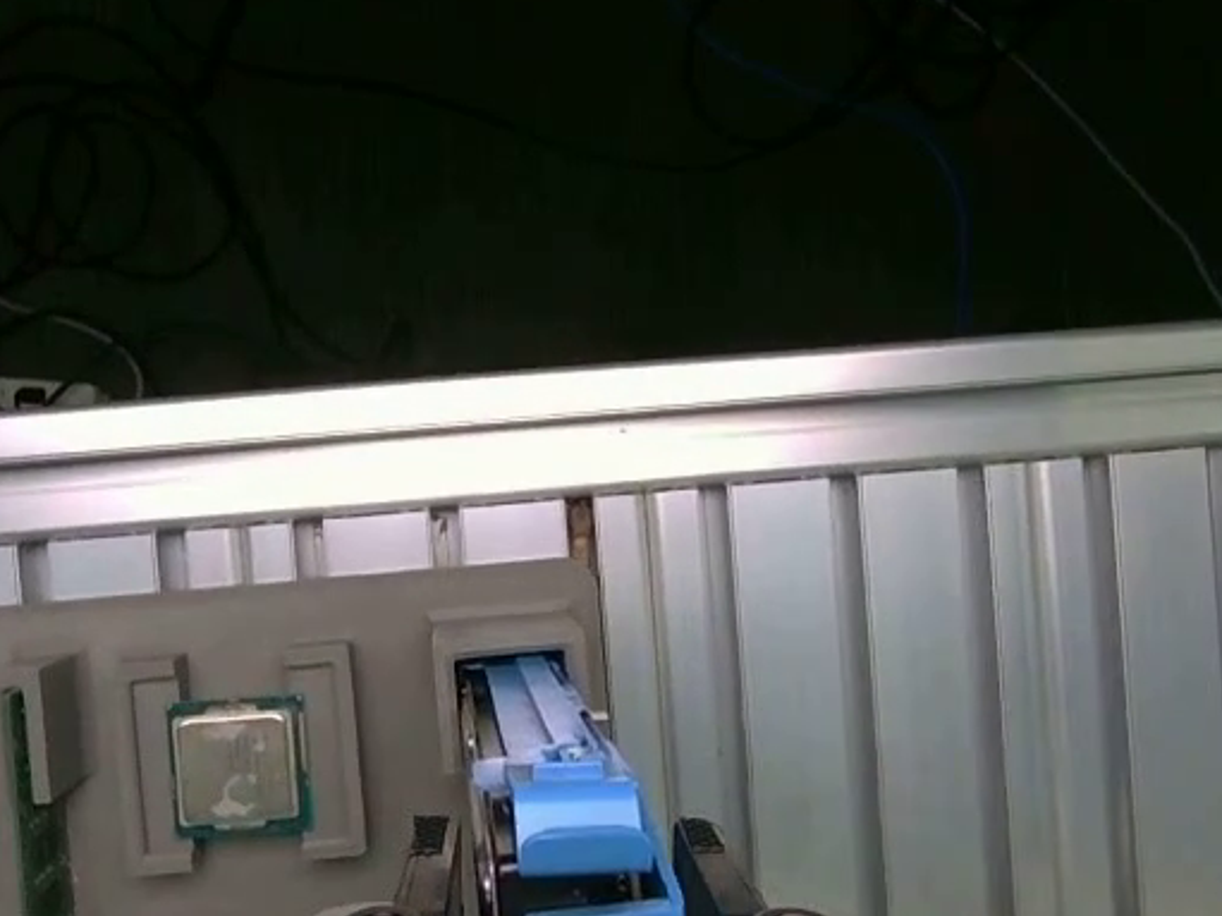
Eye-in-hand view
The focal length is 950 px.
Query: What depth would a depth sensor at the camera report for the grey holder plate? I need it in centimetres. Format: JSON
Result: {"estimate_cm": 26.1}
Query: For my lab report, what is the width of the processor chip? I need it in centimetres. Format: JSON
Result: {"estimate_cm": 3.5}
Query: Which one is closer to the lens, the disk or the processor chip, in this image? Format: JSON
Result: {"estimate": "disk"}
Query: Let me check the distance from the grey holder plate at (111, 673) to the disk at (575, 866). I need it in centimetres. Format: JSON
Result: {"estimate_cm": 18.1}
